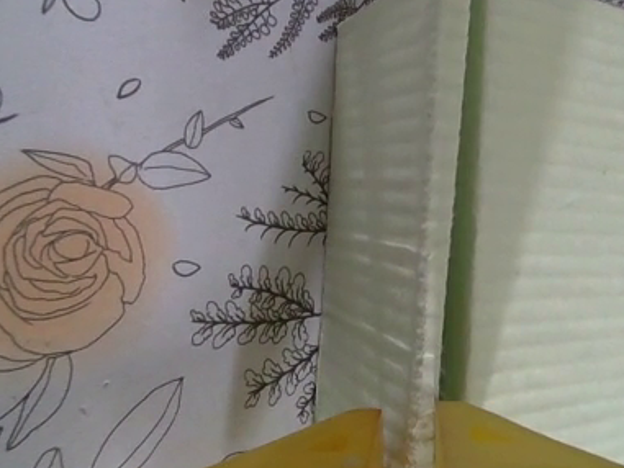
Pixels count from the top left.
As shown by the wrist cam, the gripper reaches the paper box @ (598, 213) in aim by moving up.
In the pointing direction, the distance still to close between the jaws and the paper box is 30 millimetres.
From the hand's current position, the paper box is to the right.
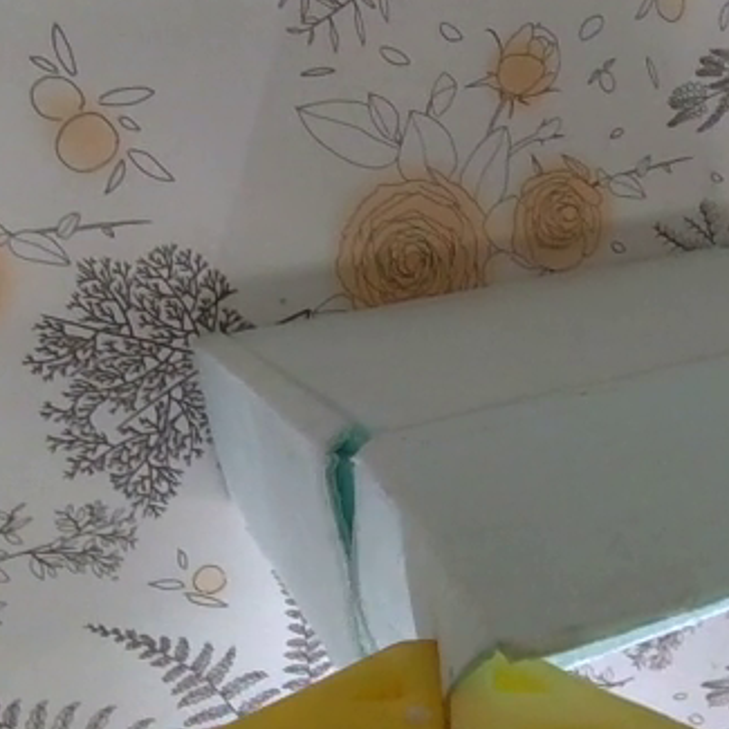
As shown by the wrist cam, the gripper reaches the paper box @ (561, 467) in aim by moving up.
In the pointing direction, the distance still to close between the jaws and the paper box @ (561, 467) is 21 millimetres.
From the hand's current position, the paper box @ (561, 467) is to the right.
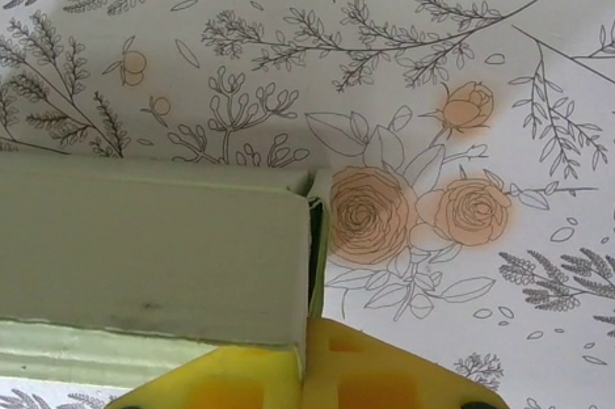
As shown by the wrist cam, the gripper reaches the box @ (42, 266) in aim by moving up.
From the hand's current position, the box is to the left.
